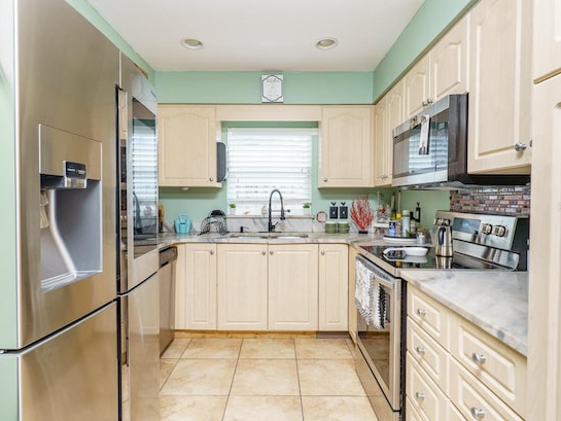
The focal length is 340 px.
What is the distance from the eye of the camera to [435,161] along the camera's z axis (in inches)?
72.0

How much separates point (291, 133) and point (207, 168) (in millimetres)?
999

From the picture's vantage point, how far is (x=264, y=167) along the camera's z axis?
143 inches

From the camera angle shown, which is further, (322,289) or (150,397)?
(322,289)

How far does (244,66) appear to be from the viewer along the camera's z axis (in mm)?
3153

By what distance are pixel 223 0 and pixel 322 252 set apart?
2046 mm

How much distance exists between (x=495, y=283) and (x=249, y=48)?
96.6 inches

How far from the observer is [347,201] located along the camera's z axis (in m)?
3.59

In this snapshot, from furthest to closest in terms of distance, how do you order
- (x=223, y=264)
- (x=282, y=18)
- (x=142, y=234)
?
1. (x=223, y=264)
2. (x=282, y=18)
3. (x=142, y=234)

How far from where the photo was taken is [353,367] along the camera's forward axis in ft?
8.28

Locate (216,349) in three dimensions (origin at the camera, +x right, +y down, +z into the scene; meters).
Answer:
(-0.54, 1.17, 2.85)

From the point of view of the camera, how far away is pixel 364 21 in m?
2.39

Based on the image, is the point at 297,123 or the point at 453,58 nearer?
the point at 453,58

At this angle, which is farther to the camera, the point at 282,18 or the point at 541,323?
the point at 282,18

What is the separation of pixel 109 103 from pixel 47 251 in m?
0.53

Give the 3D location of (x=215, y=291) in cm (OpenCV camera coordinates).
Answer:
(-58, 72, 301)

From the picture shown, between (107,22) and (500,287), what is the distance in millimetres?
2867

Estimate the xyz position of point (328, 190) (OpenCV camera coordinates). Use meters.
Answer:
(0.51, -0.21, 3.60)

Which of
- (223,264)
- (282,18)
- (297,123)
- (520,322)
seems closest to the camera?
(520,322)

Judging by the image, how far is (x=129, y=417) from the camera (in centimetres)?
131

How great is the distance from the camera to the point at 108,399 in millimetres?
1182

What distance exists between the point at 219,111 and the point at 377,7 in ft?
5.46

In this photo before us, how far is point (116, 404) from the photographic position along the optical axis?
124 centimetres
